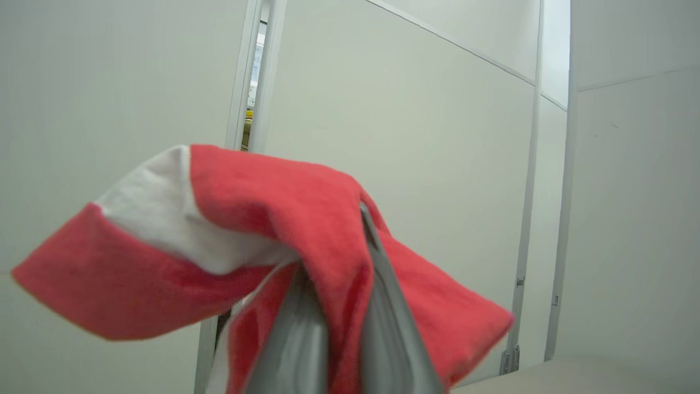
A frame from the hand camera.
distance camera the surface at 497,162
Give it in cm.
Approx. 92.5 cm.
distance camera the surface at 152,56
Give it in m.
Approx. 0.470 m.
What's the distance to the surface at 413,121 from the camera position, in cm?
Approx. 74.5 cm.
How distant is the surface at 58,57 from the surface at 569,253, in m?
Approx. 1.425 m.
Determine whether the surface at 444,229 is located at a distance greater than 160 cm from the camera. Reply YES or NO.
NO.
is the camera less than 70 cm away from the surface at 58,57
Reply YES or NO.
YES.
